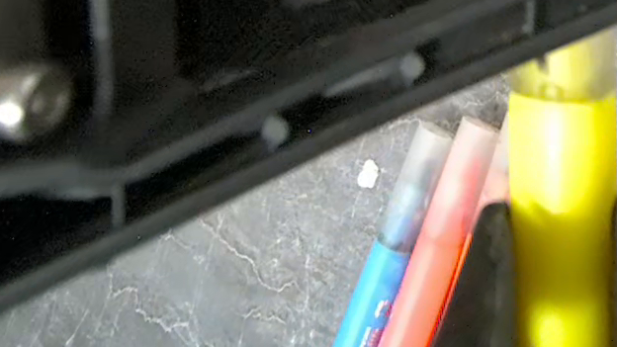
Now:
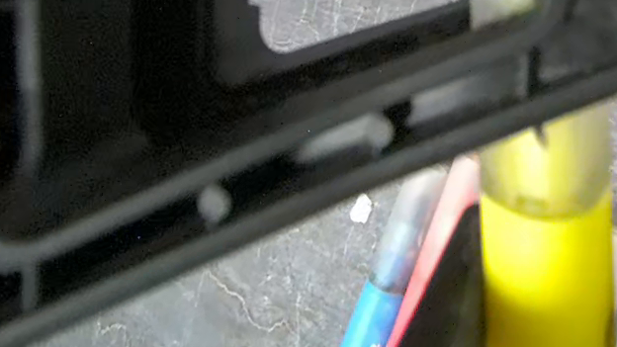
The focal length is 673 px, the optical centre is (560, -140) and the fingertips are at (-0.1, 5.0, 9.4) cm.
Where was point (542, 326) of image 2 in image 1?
[560, 232]
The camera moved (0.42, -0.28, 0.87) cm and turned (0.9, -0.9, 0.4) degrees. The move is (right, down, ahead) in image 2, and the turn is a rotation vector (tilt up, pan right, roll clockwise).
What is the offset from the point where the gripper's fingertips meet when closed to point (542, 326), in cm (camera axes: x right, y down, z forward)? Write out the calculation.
Match in image 1: (560, 232)
Lens distortion: small
With the camera's turn undone = (560, 232) rotated by (-0.9, 0.9, -0.4) degrees = (573, 246)
Shift in y = 246 − 326 = -80 px
Pixels from centre = 246 − (-140) = 386 px
Depth = (focal length × move down − pixels from centre × move ahead) ÷ shift = (673 × (-0.28) − 386 × 0.87) ÷ (-80) = (-188.44 − 335.82) ÷ (-80) = -524.26 ÷ (-80) = 6.6 cm
Right of the camera ≈ -0.2 cm
Down from the camera ≈ 4.3 cm
Offset = (right, down, depth) − fingertips = (-0.2, 4.3, 6.6) − (-0.1, 5.0, 9.4) = (-0.1, -0.7, -2.8) cm
Between the fingers? no
